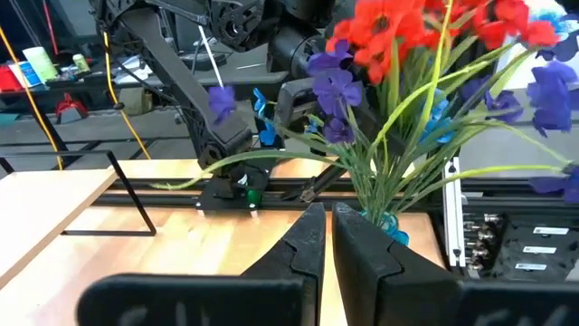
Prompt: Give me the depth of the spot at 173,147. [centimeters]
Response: 269.5

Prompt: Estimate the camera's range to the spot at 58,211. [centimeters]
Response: 37.3

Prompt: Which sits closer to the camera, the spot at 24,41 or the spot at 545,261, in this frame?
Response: spot at 545,261

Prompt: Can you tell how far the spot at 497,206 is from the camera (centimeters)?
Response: 46.0

